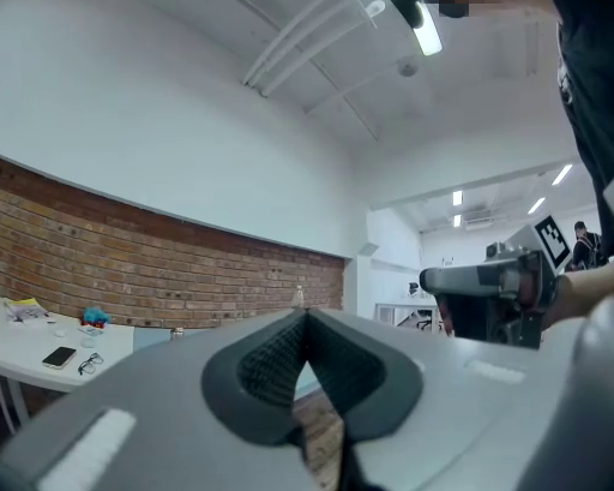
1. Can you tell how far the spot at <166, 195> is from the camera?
Estimated at 82.6 centimetres.
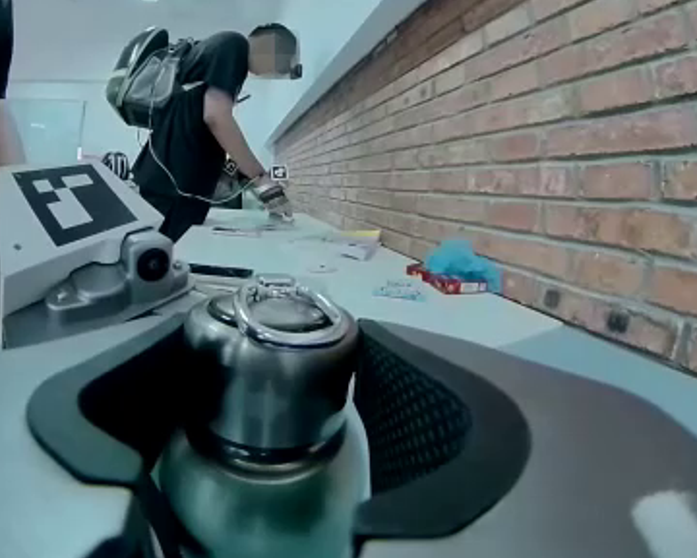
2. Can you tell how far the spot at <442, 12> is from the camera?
Estimated at 51.5 centimetres.
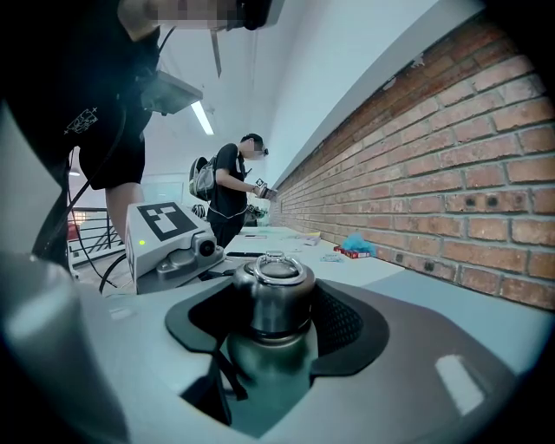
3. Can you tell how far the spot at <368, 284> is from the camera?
Estimated at 27.5 centimetres.
